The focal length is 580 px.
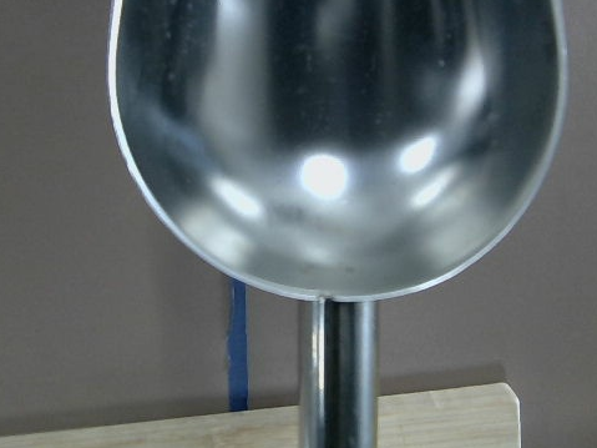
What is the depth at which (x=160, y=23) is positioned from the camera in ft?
0.435

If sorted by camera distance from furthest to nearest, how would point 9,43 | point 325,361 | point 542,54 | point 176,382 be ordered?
point 176,382, point 9,43, point 542,54, point 325,361

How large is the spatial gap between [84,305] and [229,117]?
7.13 inches

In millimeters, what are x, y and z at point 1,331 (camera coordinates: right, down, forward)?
(-147, 53, 285)

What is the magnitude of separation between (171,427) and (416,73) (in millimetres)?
225

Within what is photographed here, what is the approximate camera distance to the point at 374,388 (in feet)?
0.396

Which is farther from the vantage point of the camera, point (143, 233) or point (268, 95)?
point (143, 233)

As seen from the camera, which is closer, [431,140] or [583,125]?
[431,140]

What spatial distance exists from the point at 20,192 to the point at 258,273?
19.0 centimetres

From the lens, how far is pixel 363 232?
139mm

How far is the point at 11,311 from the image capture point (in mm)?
283

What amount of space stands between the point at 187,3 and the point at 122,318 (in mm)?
191

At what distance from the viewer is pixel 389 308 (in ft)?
0.954

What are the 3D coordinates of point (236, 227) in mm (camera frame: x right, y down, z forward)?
(-14, 1, 134)

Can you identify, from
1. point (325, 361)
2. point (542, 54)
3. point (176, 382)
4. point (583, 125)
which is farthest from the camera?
point (176, 382)

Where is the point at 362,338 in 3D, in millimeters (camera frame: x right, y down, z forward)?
(13, 23, 119)

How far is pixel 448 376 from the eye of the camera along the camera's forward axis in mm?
302

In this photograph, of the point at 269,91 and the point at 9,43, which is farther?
the point at 9,43

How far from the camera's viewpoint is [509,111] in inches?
5.60

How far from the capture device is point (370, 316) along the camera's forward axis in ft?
0.399

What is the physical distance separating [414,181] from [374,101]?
0.022 metres

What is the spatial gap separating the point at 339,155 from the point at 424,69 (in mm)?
30

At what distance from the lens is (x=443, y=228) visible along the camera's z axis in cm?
13.8
